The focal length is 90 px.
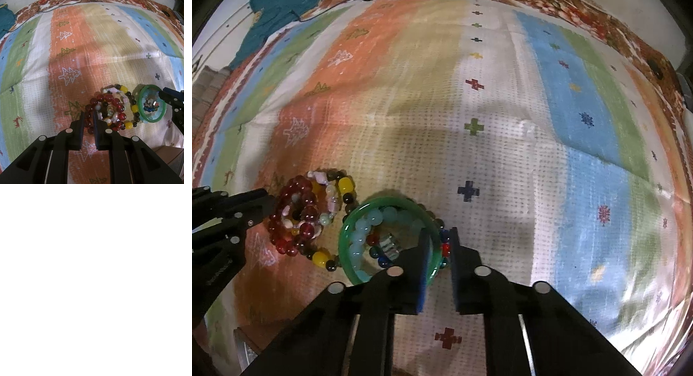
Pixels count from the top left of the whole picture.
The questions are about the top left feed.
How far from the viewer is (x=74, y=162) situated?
0.354 ft

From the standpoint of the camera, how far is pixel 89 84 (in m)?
0.155

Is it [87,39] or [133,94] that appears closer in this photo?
[133,94]

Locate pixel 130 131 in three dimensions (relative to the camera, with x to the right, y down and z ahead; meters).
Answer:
(0.069, 0.071, 0.133)

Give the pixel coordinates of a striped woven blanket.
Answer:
[72, 63]

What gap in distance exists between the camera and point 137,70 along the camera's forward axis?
0.163 meters

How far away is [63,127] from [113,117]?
0.084 meters

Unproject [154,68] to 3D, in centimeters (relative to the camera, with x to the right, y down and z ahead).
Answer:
(15.1, -5.8, 16.4)

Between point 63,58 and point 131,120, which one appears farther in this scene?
point 63,58

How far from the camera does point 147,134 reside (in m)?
0.130

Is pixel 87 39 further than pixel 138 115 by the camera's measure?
Yes

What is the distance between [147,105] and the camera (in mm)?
144

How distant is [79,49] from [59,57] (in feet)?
0.159

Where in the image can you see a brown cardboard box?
[172, 157]

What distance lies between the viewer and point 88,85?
15.5 centimetres

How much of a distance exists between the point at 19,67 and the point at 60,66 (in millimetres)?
128

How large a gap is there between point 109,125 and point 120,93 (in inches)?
2.30

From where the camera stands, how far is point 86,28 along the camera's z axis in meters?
0.198

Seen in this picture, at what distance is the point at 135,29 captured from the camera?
20.4 cm

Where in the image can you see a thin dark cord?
(33, 15)
